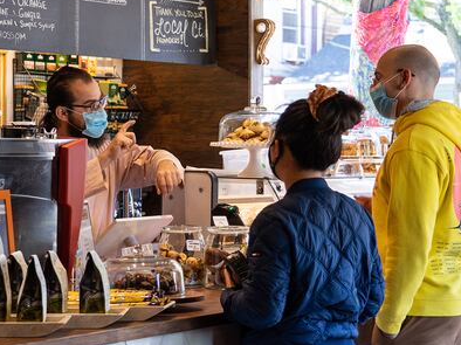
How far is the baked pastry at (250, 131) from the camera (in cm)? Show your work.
Opposite edges: (224, 136), (269, 139)
Physical span ≈ 20.1 cm
Span in the image = √((269 - 224)² + (139 - 136)²) = 45 px
Focal length ≈ 1070 px
Depth = focal length × physical span / span in the image = 1070 × 20.1 / 45 = 477.9 cm
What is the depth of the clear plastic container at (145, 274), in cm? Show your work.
Opposite edges: (108, 276), (184, 276)
Physical span ≈ 21.2 cm
Span in the image = 184 - 108 = 76 px
Depth = focal length × physical span / span in the image = 1070 × 21.2 / 76 = 298.5 cm
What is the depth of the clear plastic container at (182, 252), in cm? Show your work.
Opposite edges: (187, 226), (187, 285)
Physical span ≈ 18.8 cm
Span in the image = 285 - 226 = 59 px
Depth = focal length × physical span / span in the image = 1070 × 18.8 / 59 = 340.9 cm
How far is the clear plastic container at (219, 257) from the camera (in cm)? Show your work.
Opposite edges: (225, 226), (225, 286)
Physical span ≈ 19.1 cm
Span in the image = 286 - 226 = 60 px
Depth = focal length × physical span / span in the image = 1070 × 19.1 / 60 = 340.6 cm
